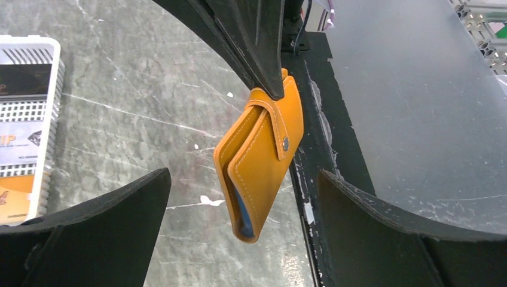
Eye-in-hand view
Q: If we cropped this photo down to only its left half, would the part of the white slotted plastic basket seen at (28, 50) still be in it?
Options: no | yes
A: yes
Q: If you read the photo like a line of English text, does the white slotted plastic basket seen at (28, 50) come before or after the middle?
Options: before | after
A: before
